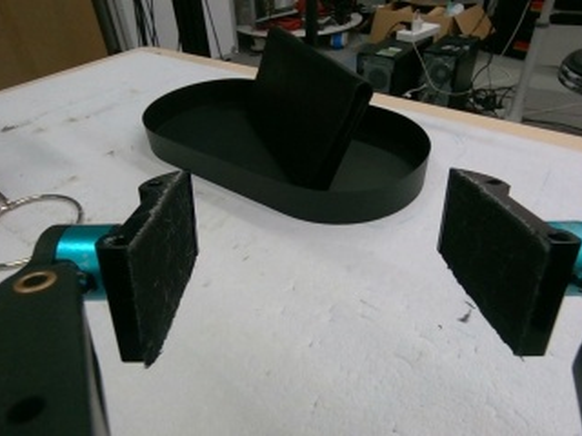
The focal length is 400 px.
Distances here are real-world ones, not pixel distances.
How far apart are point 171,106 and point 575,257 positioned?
0.440 m

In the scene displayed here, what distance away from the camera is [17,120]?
483 millimetres

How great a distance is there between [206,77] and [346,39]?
2.321m

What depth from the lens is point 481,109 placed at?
71.47 inches

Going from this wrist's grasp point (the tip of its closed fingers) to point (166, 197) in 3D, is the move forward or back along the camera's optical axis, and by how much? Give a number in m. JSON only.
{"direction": "back", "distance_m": 0.023}

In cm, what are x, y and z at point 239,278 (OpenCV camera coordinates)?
(-3.4, 4.0, 25.6)

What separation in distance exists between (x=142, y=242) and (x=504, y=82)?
7.807ft

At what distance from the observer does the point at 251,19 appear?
255.4 cm

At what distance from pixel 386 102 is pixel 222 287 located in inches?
14.21

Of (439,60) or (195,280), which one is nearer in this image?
(195,280)

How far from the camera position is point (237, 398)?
19.3 centimetres

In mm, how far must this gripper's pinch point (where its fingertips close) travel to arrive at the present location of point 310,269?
149

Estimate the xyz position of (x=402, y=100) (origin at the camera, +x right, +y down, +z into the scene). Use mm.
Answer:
(144, -152, 511)

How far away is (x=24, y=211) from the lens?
12.94 inches

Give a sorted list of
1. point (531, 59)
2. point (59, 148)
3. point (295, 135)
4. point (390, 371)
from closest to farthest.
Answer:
point (390, 371) < point (295, 135) < point (59, 148) < point (531, 59)

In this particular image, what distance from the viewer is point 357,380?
0.649 ft

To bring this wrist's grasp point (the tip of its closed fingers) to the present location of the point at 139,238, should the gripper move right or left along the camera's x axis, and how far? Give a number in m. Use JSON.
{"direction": "left", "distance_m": 0.037}

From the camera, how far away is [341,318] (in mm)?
227

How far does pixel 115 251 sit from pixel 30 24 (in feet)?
5.962

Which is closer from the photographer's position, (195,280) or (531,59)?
(195,280)

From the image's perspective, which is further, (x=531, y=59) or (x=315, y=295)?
(x=531, y=59)

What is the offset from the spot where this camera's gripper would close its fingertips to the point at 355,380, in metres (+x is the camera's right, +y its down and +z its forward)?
(0.025, 0.073, 0.086)

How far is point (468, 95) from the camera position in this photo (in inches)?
70.78

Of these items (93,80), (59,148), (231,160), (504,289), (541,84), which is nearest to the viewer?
(504,289)

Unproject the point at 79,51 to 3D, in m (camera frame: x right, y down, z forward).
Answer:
(-0.873, -0.685, 1.604)

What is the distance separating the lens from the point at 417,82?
1697mm

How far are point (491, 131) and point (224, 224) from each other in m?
0.285
